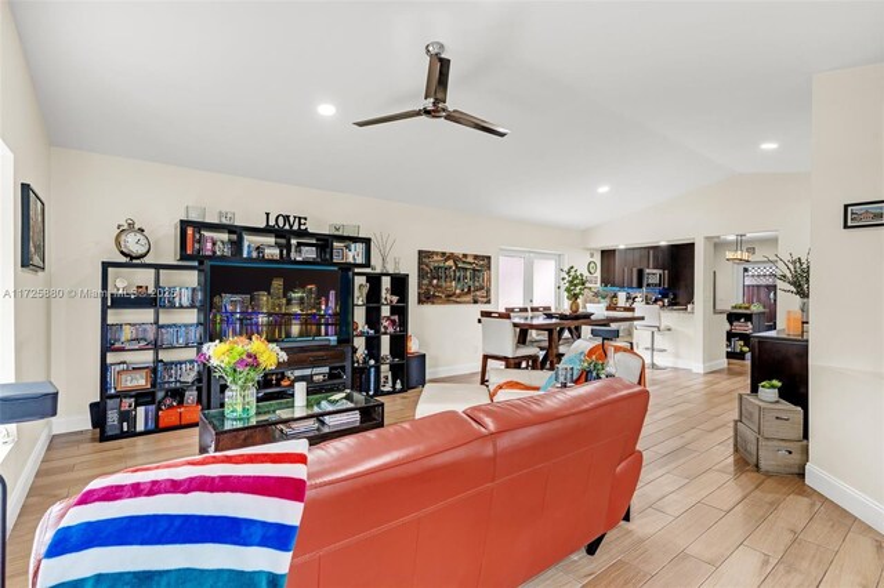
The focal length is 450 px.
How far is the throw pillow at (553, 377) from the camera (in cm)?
283.2
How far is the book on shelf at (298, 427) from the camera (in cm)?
291.4
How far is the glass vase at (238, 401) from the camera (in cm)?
285.0
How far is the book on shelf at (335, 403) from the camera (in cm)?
316.0
